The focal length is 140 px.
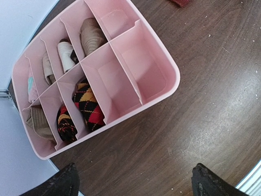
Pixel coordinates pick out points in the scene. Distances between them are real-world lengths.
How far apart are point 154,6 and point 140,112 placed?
0.769 ft

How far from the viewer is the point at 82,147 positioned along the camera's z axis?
0.290 m

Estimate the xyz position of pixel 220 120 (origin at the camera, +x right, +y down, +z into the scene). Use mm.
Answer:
(170, 37, 231)

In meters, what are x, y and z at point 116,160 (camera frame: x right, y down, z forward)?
(-0.038, 0.125, 0.274)

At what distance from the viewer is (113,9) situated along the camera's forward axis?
0.257 m

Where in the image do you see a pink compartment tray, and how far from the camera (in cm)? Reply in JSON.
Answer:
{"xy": [140, 67], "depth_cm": 25.5}

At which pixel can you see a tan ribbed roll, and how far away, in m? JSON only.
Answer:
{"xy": [37, 123], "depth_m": 0.224}

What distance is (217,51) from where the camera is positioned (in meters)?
0.229

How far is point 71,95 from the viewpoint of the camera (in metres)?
0.239

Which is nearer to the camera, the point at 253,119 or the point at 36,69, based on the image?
the point at 253,119

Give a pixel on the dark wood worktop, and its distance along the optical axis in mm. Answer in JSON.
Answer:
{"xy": [204, 81], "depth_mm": 237}

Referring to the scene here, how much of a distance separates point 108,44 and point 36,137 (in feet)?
0.773

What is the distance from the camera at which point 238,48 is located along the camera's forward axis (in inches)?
8.57

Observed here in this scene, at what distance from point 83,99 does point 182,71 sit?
18.7 centimetres

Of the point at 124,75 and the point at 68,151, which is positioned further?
the point at 68,151

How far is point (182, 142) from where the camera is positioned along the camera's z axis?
24.7cm

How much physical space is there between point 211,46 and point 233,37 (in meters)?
0.062

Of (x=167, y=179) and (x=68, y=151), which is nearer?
(x=167, y=179)

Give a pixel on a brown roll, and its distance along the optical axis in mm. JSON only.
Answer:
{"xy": [91, 36], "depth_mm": 228}

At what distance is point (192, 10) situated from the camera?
23.5cm

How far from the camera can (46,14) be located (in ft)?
1.047
